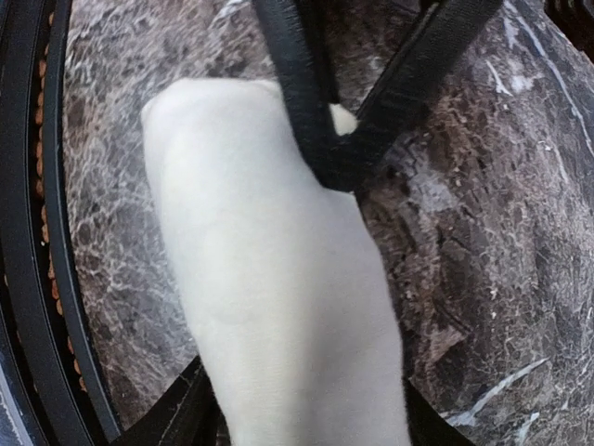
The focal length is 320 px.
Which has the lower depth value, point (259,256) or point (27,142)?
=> Point (259,256).
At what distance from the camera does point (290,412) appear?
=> 6.2 centimetres.
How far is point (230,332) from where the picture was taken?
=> 6.5 centimetres.
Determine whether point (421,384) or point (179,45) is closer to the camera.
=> Point (421,384).
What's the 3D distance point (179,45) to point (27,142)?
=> 7.5 centimetres.
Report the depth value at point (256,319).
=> 6.4 centimetres.
